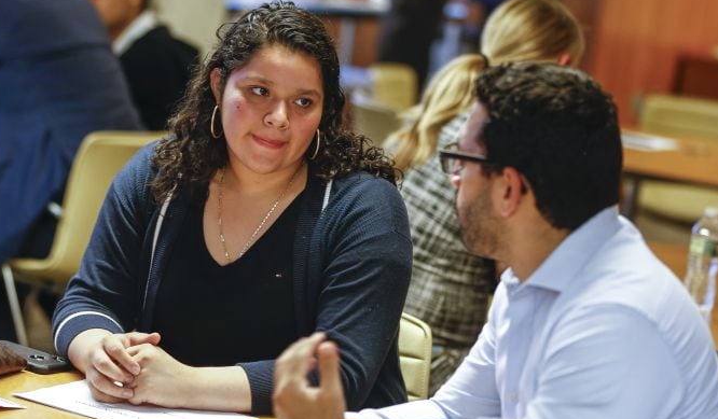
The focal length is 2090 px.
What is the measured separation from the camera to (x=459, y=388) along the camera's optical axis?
3524mm

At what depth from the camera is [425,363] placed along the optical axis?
428 cm

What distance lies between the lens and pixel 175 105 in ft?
15.0

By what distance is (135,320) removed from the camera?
4282mm

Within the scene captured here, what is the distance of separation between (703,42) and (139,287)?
12.4 meters

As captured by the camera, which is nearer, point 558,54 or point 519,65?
point 519,65

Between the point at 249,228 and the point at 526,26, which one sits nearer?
the point at 249,228

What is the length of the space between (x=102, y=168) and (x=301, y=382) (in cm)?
383

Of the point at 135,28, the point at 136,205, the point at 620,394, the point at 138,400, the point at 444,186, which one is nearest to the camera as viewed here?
the point at 620,394

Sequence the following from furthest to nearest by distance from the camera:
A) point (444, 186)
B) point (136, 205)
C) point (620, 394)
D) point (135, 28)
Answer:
1. point (135, 28)
2. point (444, 186)
3. point (136, 205)
4. point (620, 394)

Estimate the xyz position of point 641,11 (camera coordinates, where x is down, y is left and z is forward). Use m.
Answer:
(-1.48, -2.12, 15.64)

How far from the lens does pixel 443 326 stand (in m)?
5.47

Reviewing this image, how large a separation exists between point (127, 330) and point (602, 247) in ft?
4.96

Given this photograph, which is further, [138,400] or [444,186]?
[444,186]

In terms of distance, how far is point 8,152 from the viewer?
22.3 feet

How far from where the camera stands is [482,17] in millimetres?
17317

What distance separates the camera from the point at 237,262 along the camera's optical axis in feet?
13.3

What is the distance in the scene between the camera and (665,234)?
13.8 m

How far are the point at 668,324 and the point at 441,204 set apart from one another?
270 centimetres

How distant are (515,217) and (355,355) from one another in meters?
0.83

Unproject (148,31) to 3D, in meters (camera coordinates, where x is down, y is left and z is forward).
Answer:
(-0.72, 0.85, 8.42)

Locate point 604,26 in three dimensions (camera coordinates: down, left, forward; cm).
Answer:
(-135, -181, 1545)

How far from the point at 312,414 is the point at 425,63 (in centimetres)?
1406
